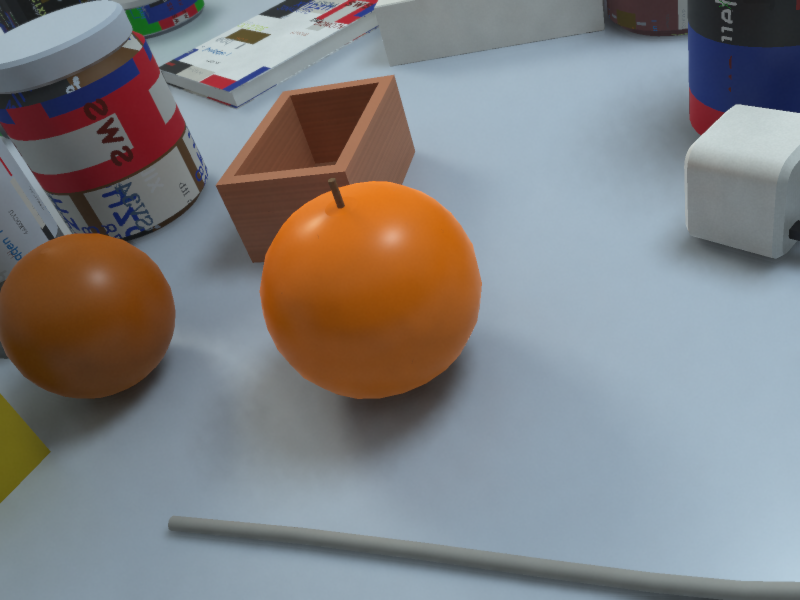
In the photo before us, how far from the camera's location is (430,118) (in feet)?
1.428

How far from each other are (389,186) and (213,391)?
114mm

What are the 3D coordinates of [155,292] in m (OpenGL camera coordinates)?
(-0.096, 0.003, -0.294)

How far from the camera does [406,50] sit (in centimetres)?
49.8

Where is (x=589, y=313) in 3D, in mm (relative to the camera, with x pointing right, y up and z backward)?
(71, -5, -280)

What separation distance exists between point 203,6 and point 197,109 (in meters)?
0.246

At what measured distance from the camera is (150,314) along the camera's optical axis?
29.0 cm

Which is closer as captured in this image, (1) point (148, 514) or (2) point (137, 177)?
(1) point (148, 514)

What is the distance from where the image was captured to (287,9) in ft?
2.044

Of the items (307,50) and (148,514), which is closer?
(148,514)

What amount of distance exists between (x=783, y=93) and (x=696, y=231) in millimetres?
68

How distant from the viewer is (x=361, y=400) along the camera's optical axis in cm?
27.6

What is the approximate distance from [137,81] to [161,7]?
0.363 m

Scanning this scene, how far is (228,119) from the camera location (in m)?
0.512

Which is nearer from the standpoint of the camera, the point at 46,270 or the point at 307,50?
the point at 46,270

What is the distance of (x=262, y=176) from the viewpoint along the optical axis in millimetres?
333

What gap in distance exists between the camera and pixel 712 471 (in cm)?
21.8
